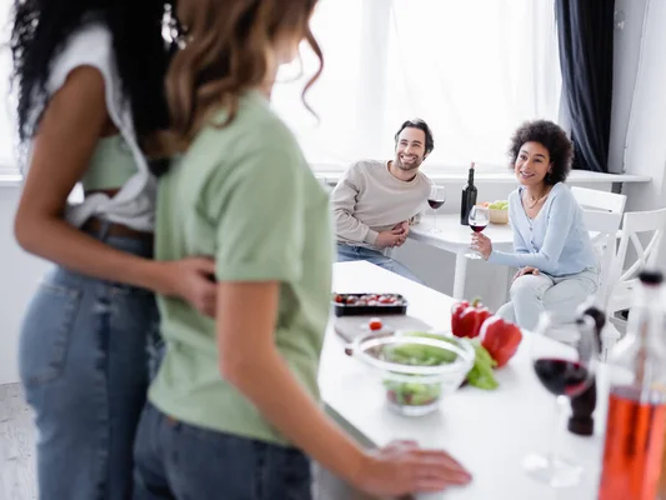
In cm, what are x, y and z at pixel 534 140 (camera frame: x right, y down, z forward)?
(88, -48, 306)

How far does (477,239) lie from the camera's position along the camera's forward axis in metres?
2.93

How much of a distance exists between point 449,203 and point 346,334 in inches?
101

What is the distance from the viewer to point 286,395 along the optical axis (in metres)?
0.73

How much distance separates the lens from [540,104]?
433 centimetres

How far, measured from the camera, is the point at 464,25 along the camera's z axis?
3981 millimetres

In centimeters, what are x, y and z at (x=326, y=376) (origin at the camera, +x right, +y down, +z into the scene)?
(-1, 23, 127)

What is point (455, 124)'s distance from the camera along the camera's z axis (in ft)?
13.3

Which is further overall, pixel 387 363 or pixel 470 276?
pixel 470 276

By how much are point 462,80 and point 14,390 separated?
2.85 m

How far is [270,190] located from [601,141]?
431 centimetres

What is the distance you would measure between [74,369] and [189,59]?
0.43 m

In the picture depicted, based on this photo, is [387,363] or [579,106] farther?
[579,106]

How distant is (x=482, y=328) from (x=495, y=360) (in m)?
0.07

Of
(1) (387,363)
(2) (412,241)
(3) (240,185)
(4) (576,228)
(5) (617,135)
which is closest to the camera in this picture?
(3) (240,185)

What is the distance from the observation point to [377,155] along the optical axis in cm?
390

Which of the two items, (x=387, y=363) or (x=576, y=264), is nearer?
(x=387, y=363)

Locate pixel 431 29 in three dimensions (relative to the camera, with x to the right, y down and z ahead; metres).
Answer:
(0.55, -1.23, 3.90)

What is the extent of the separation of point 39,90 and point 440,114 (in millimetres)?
3372

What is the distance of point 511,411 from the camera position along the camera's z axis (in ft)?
3.81

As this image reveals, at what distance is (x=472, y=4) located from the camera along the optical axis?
3986 millimetres

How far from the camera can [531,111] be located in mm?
4310

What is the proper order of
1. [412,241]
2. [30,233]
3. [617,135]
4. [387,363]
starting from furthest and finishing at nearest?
[617,135], [412,241], [387,363], [30,233]
